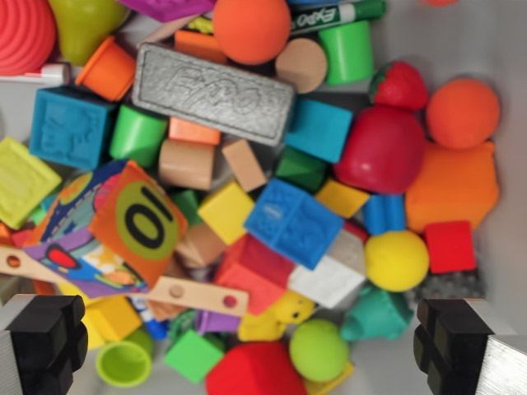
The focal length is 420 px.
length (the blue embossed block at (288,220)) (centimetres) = 7.5
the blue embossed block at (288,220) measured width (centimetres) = 5.3
